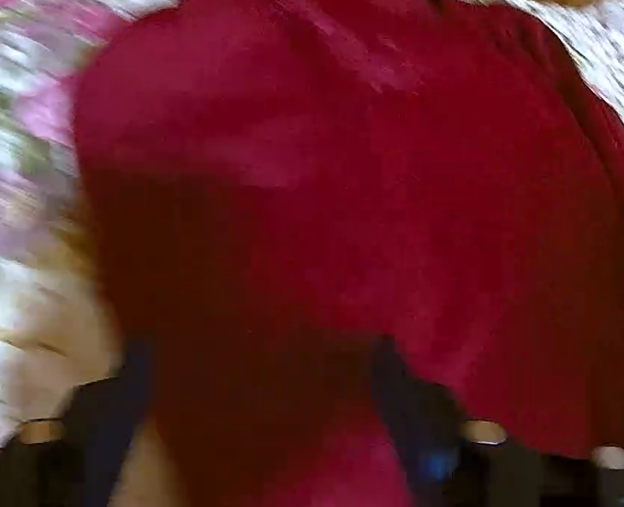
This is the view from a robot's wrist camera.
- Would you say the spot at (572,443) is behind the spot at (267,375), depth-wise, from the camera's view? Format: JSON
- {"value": true}
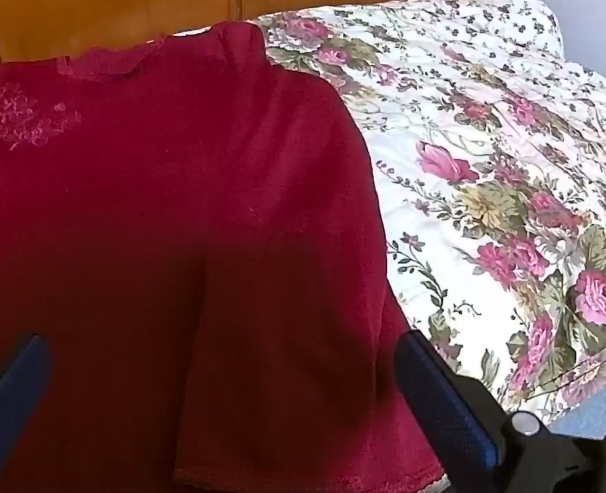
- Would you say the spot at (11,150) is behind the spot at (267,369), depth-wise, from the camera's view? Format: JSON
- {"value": true}
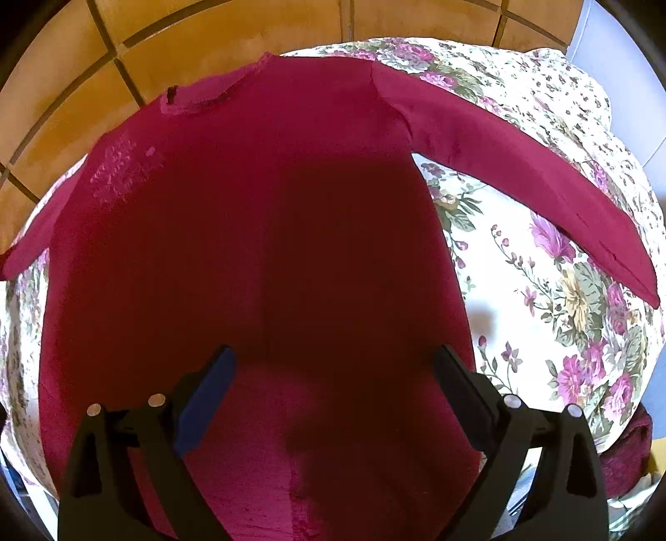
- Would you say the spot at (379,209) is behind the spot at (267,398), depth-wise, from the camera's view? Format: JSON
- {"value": true}
